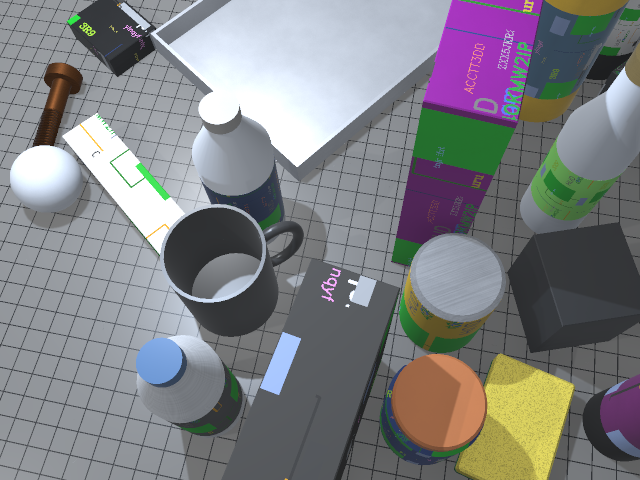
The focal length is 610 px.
The box located at column 114, row 34 nearer to the lens than the bottle located at column 189, row 385? (yes/no)
Answer: No
Which has the larger depth value, the spot at pixel column 304, row 284 or the spot at pixel column 390, row 97?
Answer: That's the spot at pixel column 390, row 97.
Say the depth of the spot at pixel column 40, row 350. Round it.
Answer: Approximately 57 cm.
Is the separation between the spot at pixel column 133, row 386 and the camera under 85 cm? (yes/no)
Answer: Yes
Who is nearer to the camera, the spot at pixel column 497, row 242 or the spot at pixel column 187, row 301?
Answer: It's the spot at pixel column 187, row 301.
Estimate how far from the lens the spot at pixel column 420, row 354 is. Round it.
Answer: The depth is 56 cm.
Give the 3D distance separating the bottle located at column 189, row 385 and the spot at pixel column 497, row 242. Round it.
Answer: I'd say 34 cm.
Kindly provide the distance between the spot at pixel column 133, row 386 and the box located at column 114, row 34. Round it.
Answer: It's about 39 cm.
